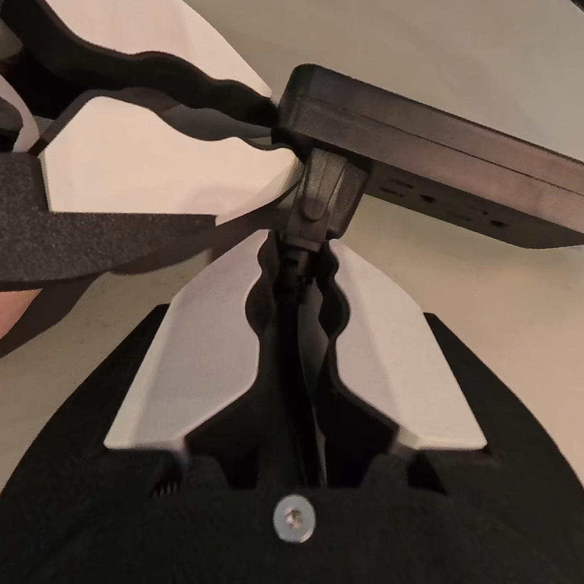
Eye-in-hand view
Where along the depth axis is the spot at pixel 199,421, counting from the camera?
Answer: 6.9 centimeters
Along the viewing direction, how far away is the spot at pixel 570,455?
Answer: 14.1 centimeters
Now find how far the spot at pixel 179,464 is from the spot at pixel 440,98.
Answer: 18.1 centimeters
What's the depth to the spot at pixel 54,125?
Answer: 7.5 centimeters
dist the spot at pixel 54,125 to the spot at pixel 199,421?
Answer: 6.8 centimeters
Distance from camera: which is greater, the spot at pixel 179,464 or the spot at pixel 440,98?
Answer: the spot at pixel 440,98
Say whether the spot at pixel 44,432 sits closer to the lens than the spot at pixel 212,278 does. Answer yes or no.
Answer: yes
